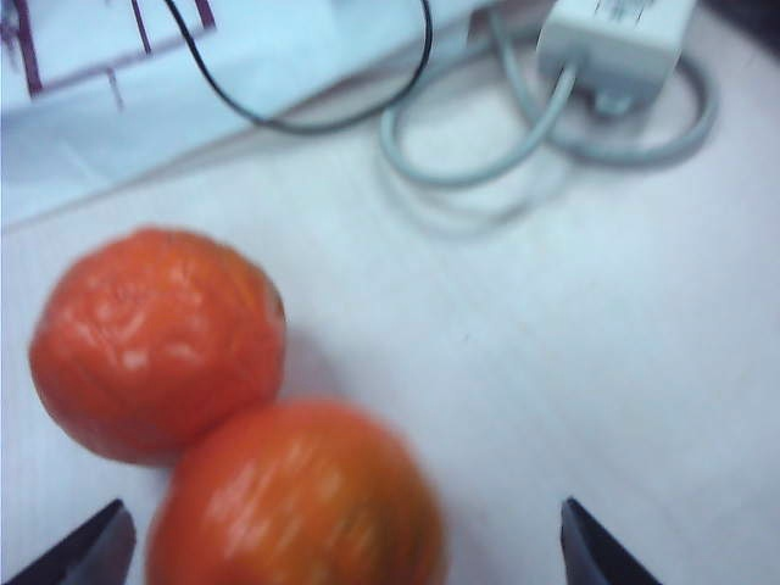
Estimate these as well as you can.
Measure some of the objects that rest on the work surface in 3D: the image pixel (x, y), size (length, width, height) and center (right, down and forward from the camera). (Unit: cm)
- gray cable: [683, 146], [15.7, 9.7, 2.6], [7.1, -9.6, 25.5] cm

